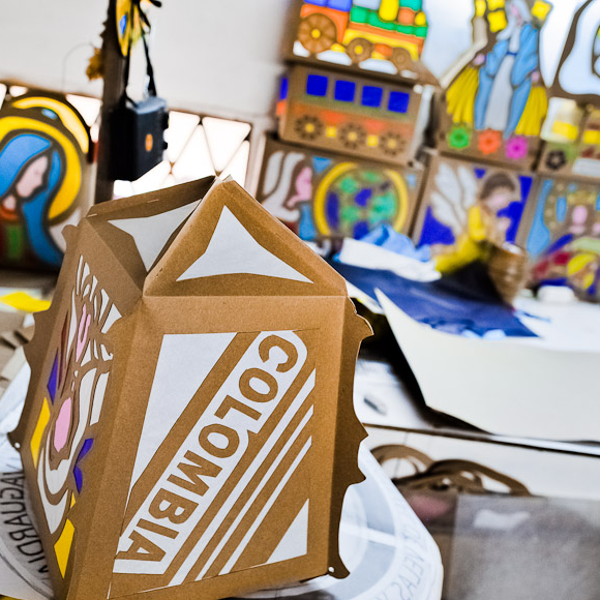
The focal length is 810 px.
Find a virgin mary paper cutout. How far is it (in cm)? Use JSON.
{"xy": [23, 182], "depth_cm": 119.6}
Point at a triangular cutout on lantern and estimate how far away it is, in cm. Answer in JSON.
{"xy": [238, 255], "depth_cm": 57.7}
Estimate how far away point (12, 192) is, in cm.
120.0
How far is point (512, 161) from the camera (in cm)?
149.4
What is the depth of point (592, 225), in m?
1.533
